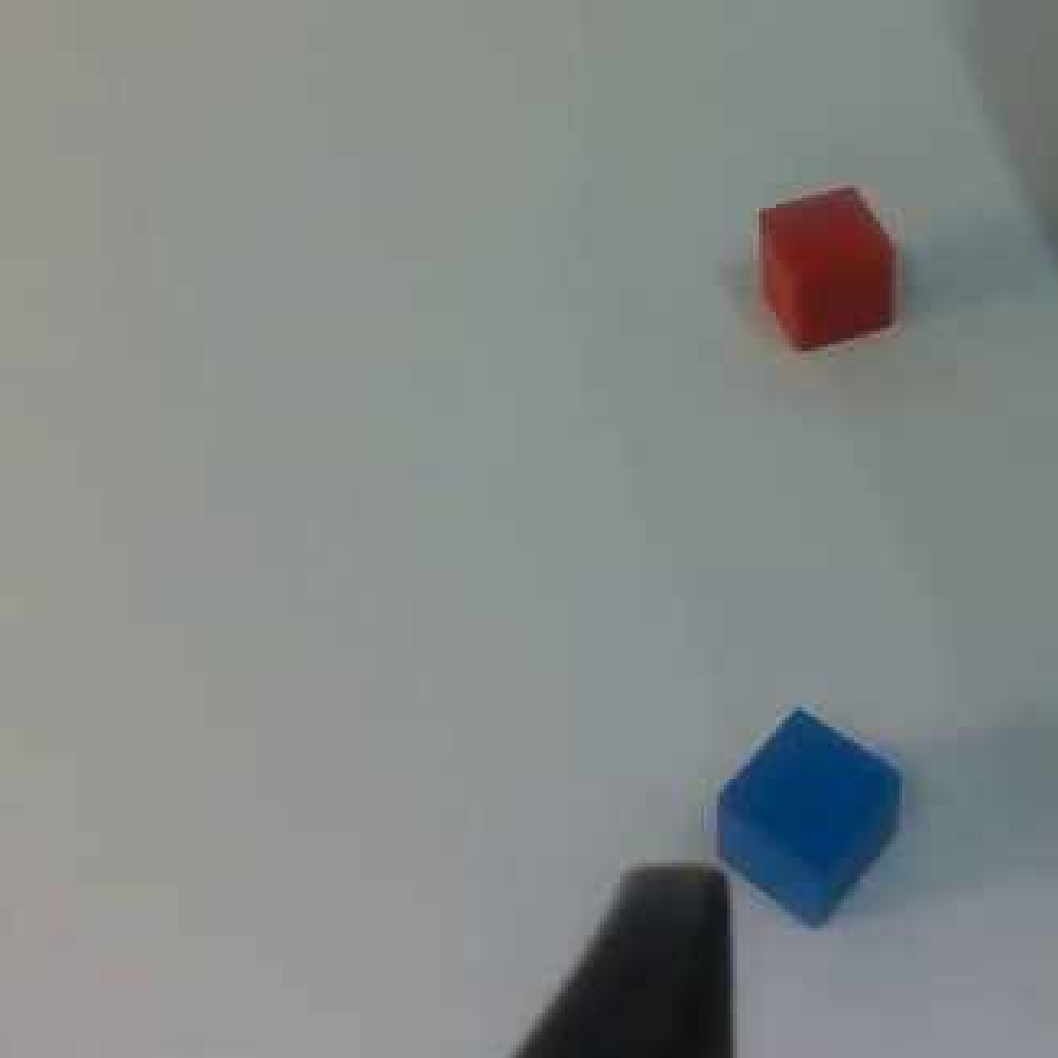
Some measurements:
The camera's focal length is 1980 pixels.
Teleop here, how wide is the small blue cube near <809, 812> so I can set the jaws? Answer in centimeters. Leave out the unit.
3.4

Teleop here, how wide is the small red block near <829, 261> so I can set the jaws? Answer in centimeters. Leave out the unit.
3.7

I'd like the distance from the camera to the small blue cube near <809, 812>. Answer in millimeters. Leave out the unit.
420

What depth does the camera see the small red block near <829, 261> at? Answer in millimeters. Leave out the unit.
527

